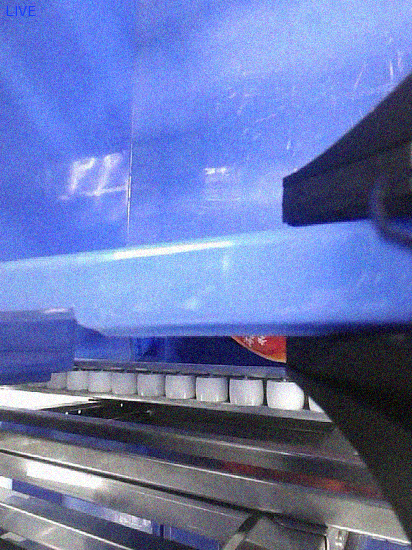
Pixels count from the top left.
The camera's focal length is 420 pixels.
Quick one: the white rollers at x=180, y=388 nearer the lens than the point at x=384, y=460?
No
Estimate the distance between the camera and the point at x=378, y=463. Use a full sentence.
The camera sees the point at x=378, y=463 at a depth of 7.1 cm.
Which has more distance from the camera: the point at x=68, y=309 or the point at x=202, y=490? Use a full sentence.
Of the two, the point at x=202, y=490 and the point at x=68, y=309, the farther is the point at x=202, y=490.
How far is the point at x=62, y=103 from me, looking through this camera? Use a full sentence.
The distance between the lens and the point at x=62, y=103 is 26.8 cm.
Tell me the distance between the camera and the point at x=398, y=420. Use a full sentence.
In this image, the depth of the point at x=398, y=420 is roughly 6.6 cm.
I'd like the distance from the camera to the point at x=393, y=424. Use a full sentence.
Seen from the camera, the point at x=393, y=424 lies at a depth of 6.6 cm.
